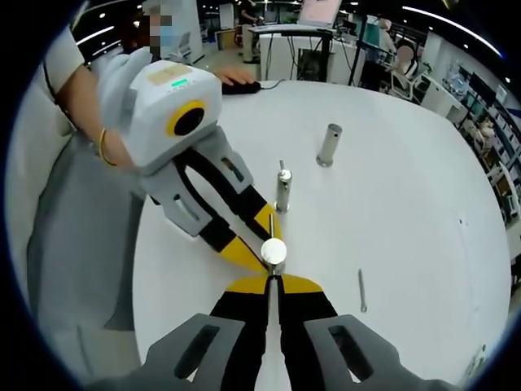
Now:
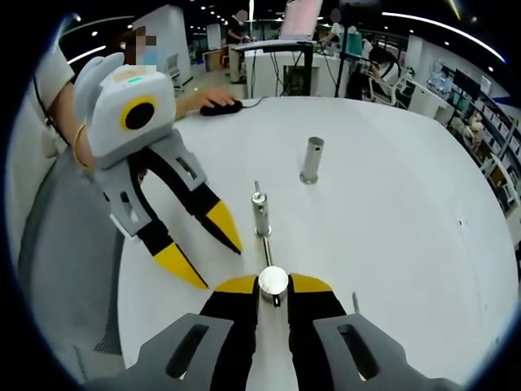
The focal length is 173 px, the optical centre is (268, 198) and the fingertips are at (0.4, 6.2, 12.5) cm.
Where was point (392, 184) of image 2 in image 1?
[401, 176]
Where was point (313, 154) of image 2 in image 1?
[331, 139]
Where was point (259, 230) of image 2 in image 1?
[278, 205]
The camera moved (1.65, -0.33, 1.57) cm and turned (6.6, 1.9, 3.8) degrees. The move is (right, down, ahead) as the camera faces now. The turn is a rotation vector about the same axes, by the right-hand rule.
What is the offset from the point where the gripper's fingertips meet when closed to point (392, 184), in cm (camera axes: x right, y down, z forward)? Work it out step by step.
Same point in image 1: (401, 176)
Lens distortion: too large to triangulate
Depth ~ 23.2 cm
Right of the camera ~ 20.6 cm
Down from the camera ~ -2.4 cm
From the fingertips = (right, down, depth) - fingertips = (20.6, -2.4, 23.2) - (0.4, 6.2, 12.5) = (20.2, -8.6, 10.7) cm
Would closing now pinch that exact spot? no
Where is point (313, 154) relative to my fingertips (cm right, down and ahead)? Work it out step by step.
Same point in image 1: (331, 139)
Lens distortion: small
Corrected for the turn = (331, 139) rotated by (-6.6, -1.9, -3.8) degrees = (319, 157)
Disparity in x = 319 - 313 = 6 px, too small to triangulate
Depth ~ 19.5 cm
Right of the camera ~ 5.3 cm
Down from the camera ~ -5.3 cm
From the fingertips = (right, down, depth) - fingertips = (5.3, -5.3, 19.5) - (0.4, 6.2, 12.5) = (4.9, -11.5, 7.0) cm
Would closing now pinch that exact spot? no
